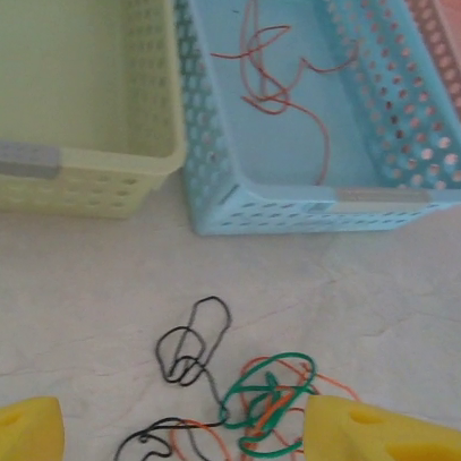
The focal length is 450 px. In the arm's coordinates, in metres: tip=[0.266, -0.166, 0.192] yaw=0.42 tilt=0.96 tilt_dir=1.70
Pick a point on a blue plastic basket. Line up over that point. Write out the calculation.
Blue plastic basket: at (403, 164)
Where the gripper would land: (61, 448)
Offset right in the picture ≈ 0.254 m
Offset up in the picture ≈ 0.217 m
Picture right, in the arm's axes = (cos(yaw), sin(yaw)) = (cos(0.42), sin(0.42)) = (0.913, 0.408)
Picture up, in the arm's axes = (-sin(yaw), cos(yaw)) = (-0.408, 0.913)
Move = offset right × picture right + offset up × picture up = 0.254 × (0.913, 0.408) + 0.217 × (-0.408, 0.913) = (0.143, 0.302) m
Target = tip + move = (0.266, -0.166) + (0.143, 0.302) = (0.409, 0.136) m
Length of the move = √(0.143² + 0.302²) = 0.334 m
Lined up to begin with (within 0.02 m)? 0.334 ≥ 0.02, so no
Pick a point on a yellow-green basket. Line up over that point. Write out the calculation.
Yellow-green basket: at (23, 94)
Where the gripper would land: (61, 448)
Offset right in the picture ≈ -0.050 m
Offset up in the picture ≈ 0.223 m
Picture right, in the arm's axes = (cos(yaw), sin(yaw)) = (cos(0.42), sin(0.42)) = (0.913, 0.408)
Picture up, in the arm's axes = (-sin(yaw), cos(yaw)) = (-0.408, 0.913)
Move = offset right × picture right + offset up × picture up = -0.050 × (0.913, 0.408) + 0.223 × (-0.408, 0.913) = (-0.137, 0.183) m
Target = tip + move = (0.266, -0.166) + (-0.137, 0.183) = (0.129, 0.017) m
Length of the move = √((-0.137)² + 0.183²) = 0.229 m
Lined up to begin with (within 0.02 m)? 0.229 ≥ 0.02, so no
